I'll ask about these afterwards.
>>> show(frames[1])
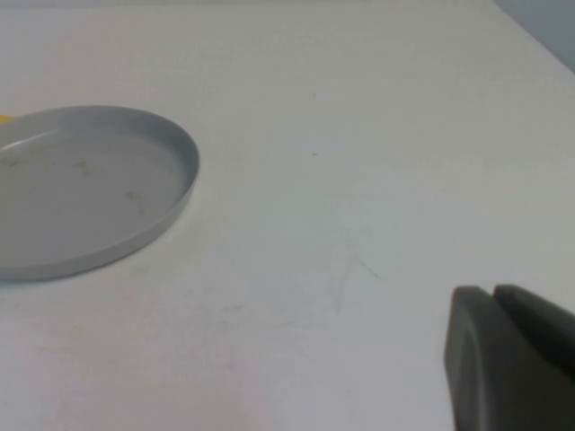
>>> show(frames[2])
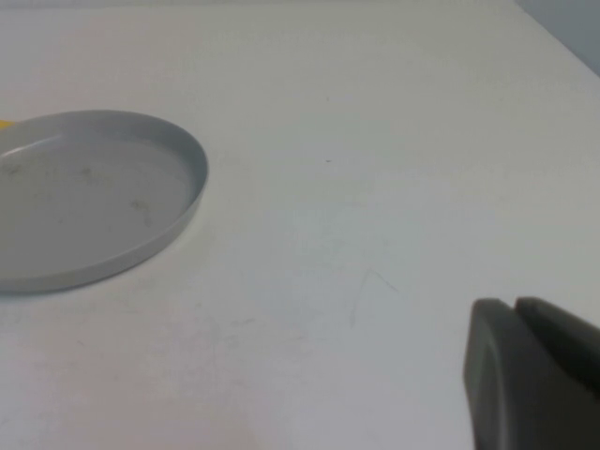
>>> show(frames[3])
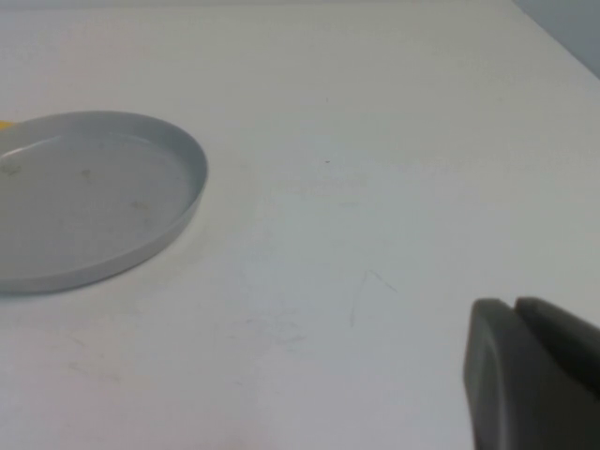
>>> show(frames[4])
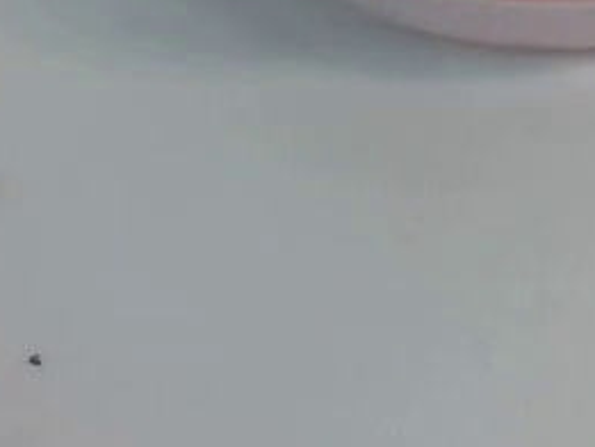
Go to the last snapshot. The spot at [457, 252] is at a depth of 301 mm.
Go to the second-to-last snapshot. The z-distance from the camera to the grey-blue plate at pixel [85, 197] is 397 mm.
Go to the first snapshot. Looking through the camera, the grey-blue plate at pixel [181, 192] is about 391 mm away.
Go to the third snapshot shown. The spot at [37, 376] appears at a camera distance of 279 mm.
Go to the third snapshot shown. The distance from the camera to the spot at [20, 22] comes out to 689 mm.
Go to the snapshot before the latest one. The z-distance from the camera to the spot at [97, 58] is 601 mm.
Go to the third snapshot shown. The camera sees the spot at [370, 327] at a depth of 307 mm.
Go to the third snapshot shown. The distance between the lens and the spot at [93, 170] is 423 mm.
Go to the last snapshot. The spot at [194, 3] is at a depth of 374 mm.
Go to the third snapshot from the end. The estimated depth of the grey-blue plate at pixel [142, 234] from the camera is 363 mm.
